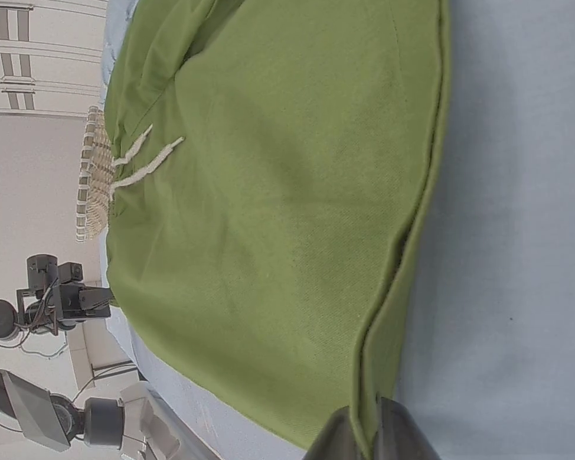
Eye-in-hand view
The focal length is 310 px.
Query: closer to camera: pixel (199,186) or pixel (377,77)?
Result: pixel (377,77)
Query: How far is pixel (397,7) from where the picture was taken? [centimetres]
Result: 8.3
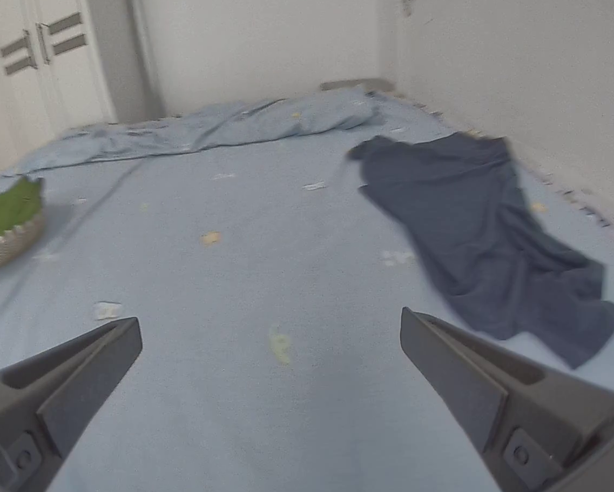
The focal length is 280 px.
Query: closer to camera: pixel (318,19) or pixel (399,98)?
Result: pixel (399,98)
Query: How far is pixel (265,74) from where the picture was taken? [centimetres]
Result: 157.8
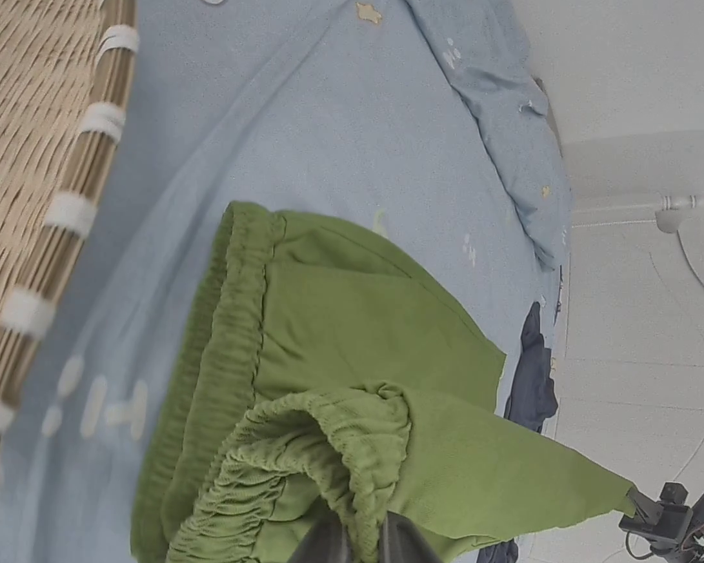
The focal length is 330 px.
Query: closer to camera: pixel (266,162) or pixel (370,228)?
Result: pixel (266,162)
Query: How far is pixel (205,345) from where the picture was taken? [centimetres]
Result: 15.5
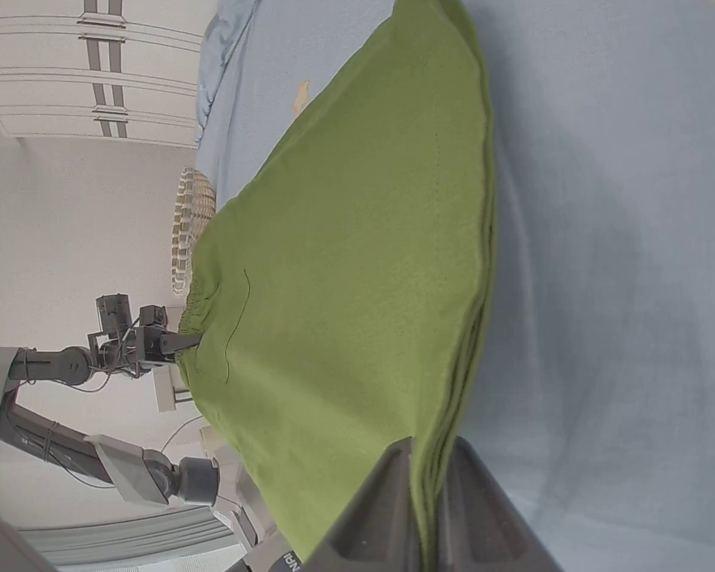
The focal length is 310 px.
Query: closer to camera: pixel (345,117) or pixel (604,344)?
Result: pixel (604,344)
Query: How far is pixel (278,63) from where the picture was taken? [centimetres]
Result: 33.1
